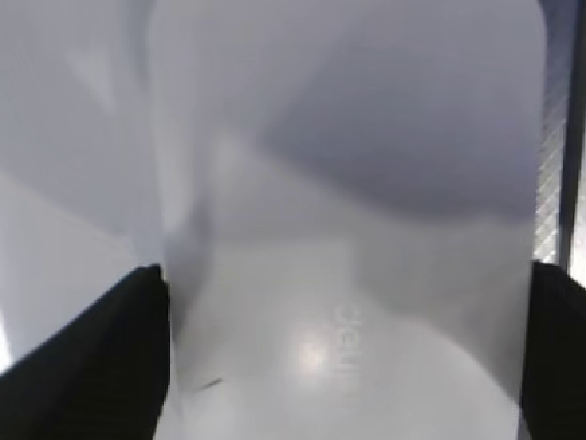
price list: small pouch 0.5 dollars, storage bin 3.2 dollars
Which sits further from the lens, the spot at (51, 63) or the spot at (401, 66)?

The spot at (51, 63), by depth.

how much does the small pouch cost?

the small pouch costs 0.5 dollars.

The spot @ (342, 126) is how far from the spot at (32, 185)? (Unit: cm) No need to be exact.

10 cm or so.

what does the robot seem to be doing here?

it looks like it's gripping or about to grip a smooth object right in front of the camera.

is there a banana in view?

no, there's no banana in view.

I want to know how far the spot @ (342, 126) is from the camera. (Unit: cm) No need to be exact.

Close to 10 cm.

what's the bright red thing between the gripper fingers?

the thing between the fingers isn't red, it's a whitish-grey smooth object with rounded corners.

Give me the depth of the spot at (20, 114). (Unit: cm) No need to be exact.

Around 16 cm.

